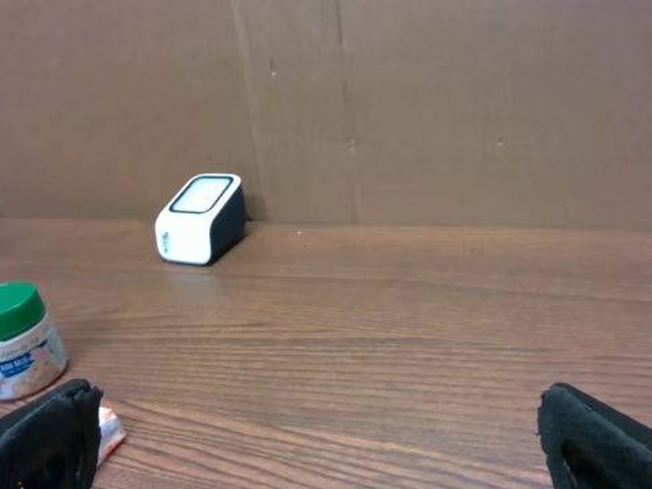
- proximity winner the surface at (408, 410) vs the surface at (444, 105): the surface at (408, 410)
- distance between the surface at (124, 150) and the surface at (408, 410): 25 inches
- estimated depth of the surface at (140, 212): 31 inches
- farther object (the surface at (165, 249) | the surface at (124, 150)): the surface at (124, 150)
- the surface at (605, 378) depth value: 13 inches
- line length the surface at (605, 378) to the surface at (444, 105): 14 inches
